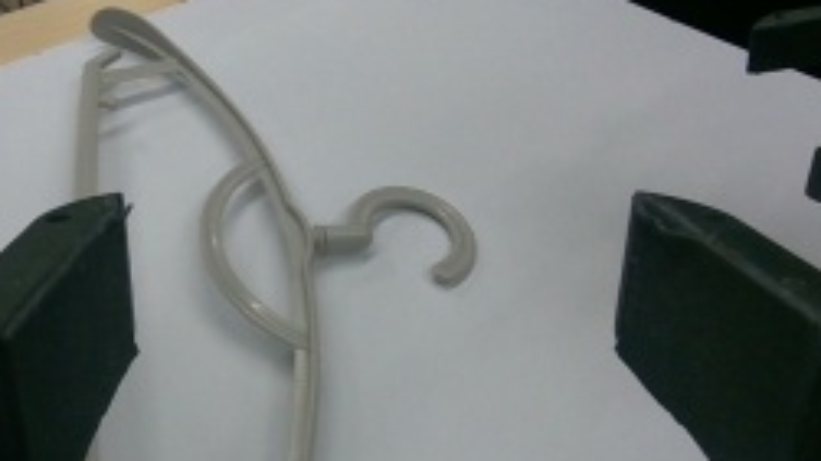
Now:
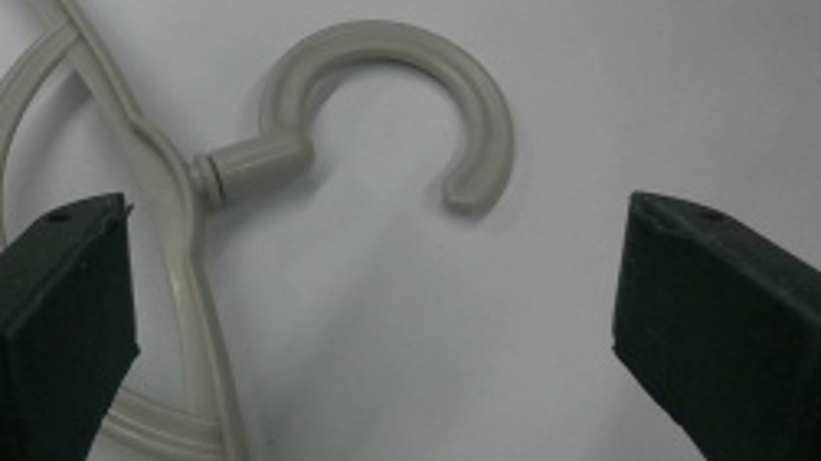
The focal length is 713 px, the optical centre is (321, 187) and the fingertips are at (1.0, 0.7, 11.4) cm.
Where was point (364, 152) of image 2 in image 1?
[396, 248]
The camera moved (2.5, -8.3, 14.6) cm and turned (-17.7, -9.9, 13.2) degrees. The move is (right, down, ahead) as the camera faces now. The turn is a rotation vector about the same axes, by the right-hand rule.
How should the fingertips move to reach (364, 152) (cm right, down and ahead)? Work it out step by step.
Match in image 1: (396, 248)
Lens distortion: small
Corrected for the turn = (396, 248) rotated by (17.7, 9.9, -13.2) degrees = (514, -11)
Parallax in y = -11 - 152 = -163 px
Pixels from centre = -11 - 187 = -198 px
Depth = (focal length * move down - pixels from centre * move ahead) / parallax = (713 * (-8.3) - (-198) * 14.6) / (-163) = (-5917.9 - (-2890.8)) / (-163) = -3027.1 / (-163) = 18.6 cm
Right of the camera = (x - centre x) * depth / focal length = (364 - 321) * 18.6 / 713 = 1.1 cm
Down from the camera = (y - centre y) * depth / focal length = (152 - 187) * 18.6 / 713 = -0.9 cm
Offset = (right, down, depth) - fingertips = (1.1, -0.9, 18.6) - (1.0, 0.7, 11.4) = (0.1, -1.6, 7.2) cm
Would the fingertips close on that exact spot? no
